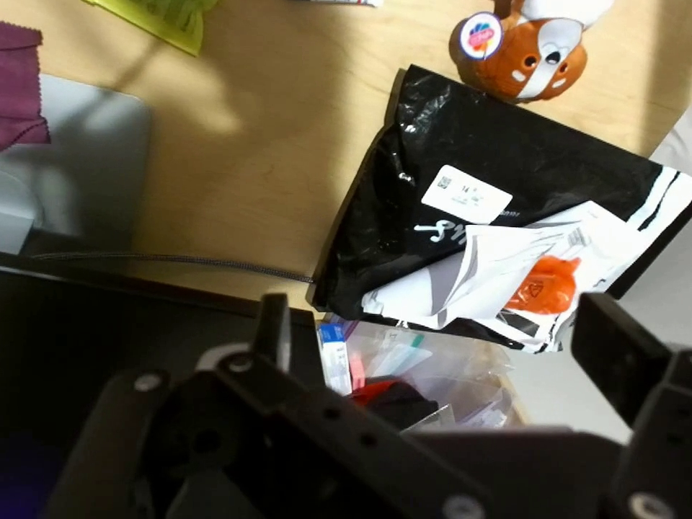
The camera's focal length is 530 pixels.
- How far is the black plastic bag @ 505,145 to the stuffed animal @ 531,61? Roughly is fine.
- 91 mm
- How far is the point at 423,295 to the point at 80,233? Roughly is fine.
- 371 mm
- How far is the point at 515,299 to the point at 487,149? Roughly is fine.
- 227 mm
